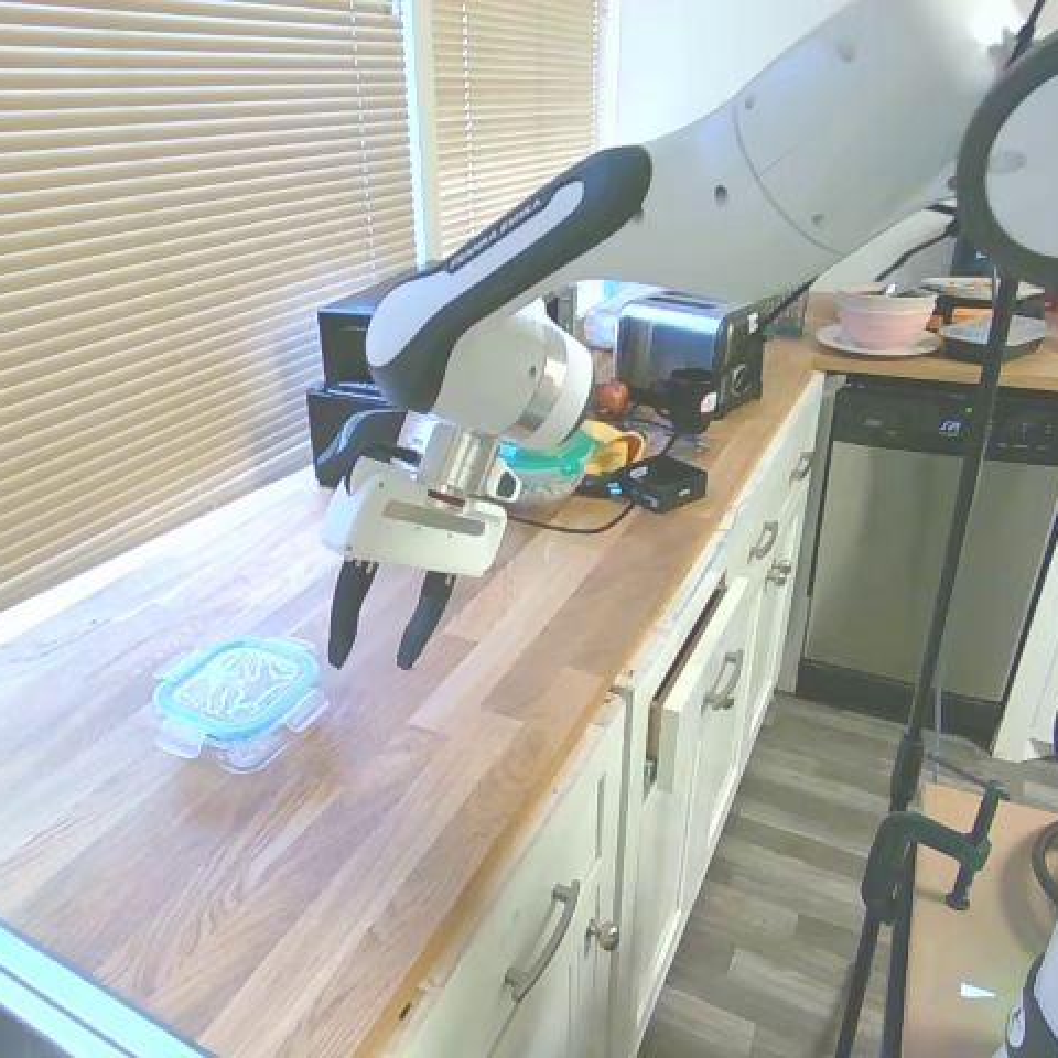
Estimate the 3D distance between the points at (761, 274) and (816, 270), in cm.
3.0
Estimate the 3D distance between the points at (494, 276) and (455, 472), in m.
0.218
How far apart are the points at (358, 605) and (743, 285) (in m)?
0.396
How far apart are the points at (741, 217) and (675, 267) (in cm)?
4.6
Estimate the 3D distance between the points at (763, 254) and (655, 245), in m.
0.058
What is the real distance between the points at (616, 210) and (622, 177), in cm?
1.8
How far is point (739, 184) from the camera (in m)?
0.454
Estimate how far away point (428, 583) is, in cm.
81.0
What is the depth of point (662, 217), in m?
0.479
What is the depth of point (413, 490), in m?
0.725
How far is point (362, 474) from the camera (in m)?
0.696
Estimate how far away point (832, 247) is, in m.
0.466
